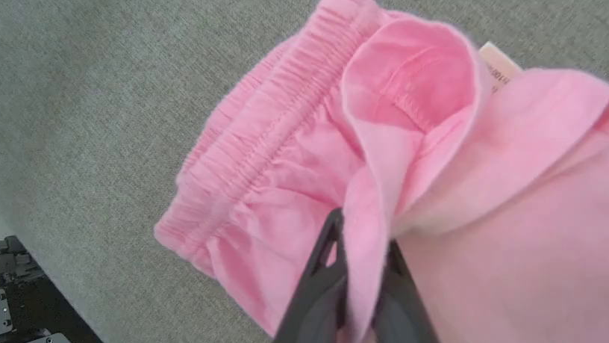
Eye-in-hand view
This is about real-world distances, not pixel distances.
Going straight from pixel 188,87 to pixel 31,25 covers 10.1 cm.
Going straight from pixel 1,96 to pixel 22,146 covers 3.2 cm.
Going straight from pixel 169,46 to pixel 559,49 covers 18.0 cm.
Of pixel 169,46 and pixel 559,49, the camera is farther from pixel 169,46.
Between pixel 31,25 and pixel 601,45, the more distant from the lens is pixel 31,25.
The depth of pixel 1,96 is 21.8 cm.
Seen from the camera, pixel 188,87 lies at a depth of 18.1 cm.
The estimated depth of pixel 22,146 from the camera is 21.3 cm.
